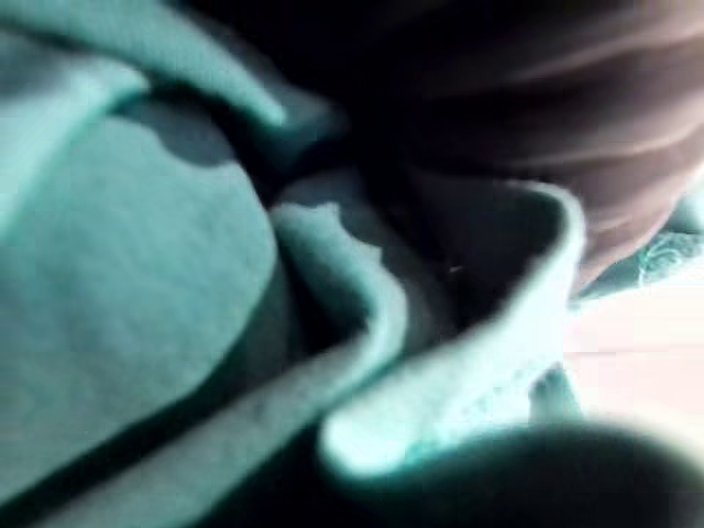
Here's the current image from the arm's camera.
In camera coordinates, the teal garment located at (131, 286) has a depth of 4.1 cm.
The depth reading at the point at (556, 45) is 4.7 cm.
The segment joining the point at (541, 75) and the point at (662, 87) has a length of 2.0 cm.
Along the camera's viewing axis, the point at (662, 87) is 5.1 cm out.
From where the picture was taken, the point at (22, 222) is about 3.7 cm away.
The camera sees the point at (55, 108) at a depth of 3.9 cm.
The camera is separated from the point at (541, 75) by 5.0 cm.
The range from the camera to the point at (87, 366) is 3.8 cm.
